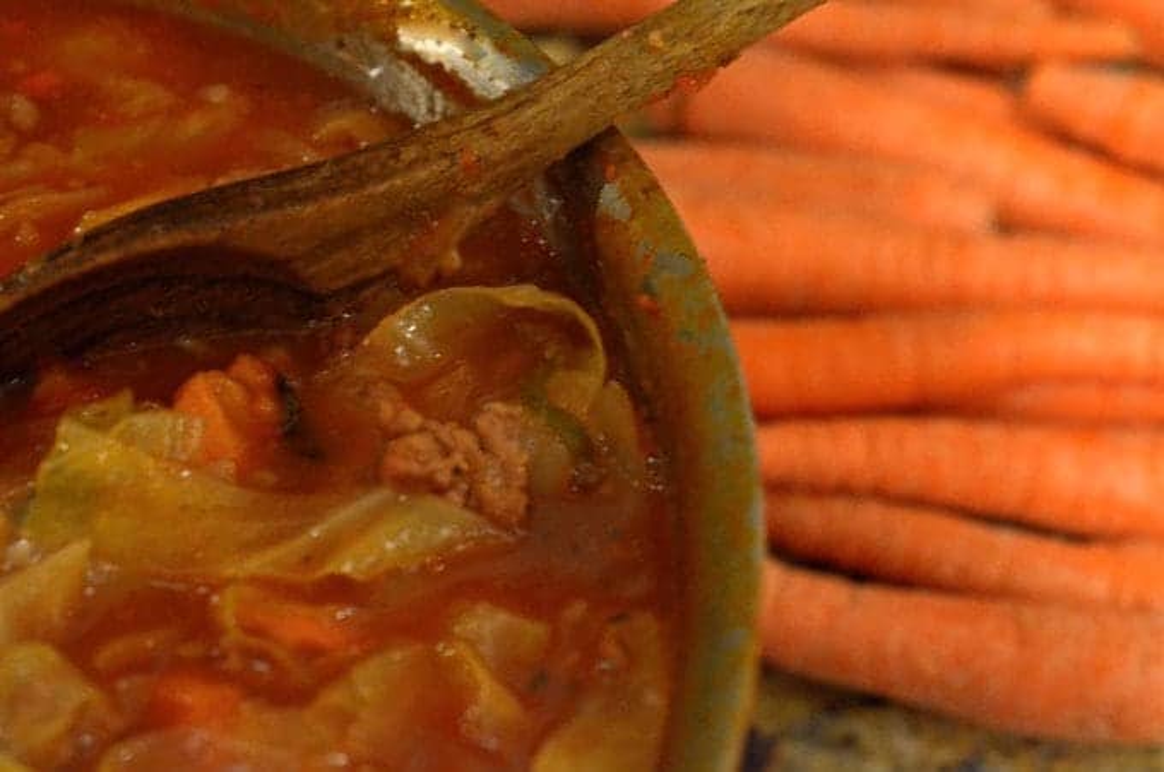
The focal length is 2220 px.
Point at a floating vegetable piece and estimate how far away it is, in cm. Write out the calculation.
Location: (230, 514)
Edges: (38, 486), (504, 541)
Size in pixels = sqrt((504 - 38)^2 + (541 - 486)^2) = 469 px
Physical size: about 7.5 cm
Depth = focal length * physical size / size in pixels = 2220 * 7.5 / 469 = 35.5 cm
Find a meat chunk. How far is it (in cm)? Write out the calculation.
Location: (461, 457)
Edges: (380, 425), (528, 480)
Size in pixels = sqrt((528 - 380)^2 + (480 - 425)^2) = 158 px
Physical size: about 2.6 cm
Depth = focal length * physical size / size in pixels = 2220 * 2.6 / 158 = 36.5 cm
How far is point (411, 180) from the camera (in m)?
0.37
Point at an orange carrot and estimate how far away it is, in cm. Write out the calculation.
Location: (817, 182)
Edges: (639, 151), (991, 206)
Size in pixels = sqrt((991 - 639)^2 + (206 - 151)^2) = 356 px
Physical size: about 8.7 cm
Depth = focal length * physical size / size in pixels = 2220 * 8.7 / 356 = 54.3 cm
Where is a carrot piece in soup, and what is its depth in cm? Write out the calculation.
Location: (235, 413)
Edges: (235, 360), (243, 475)
Size in pixels = sqrt((243 - 235)^2 + (475 - 360)^2) = 115 px
Physical size: about 1.9 cm
Depth = focal length * physical size / size in pixels = 2220 * 1.9 / 115 = 36.7 cm
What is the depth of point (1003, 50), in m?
0.58
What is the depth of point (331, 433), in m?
0.37
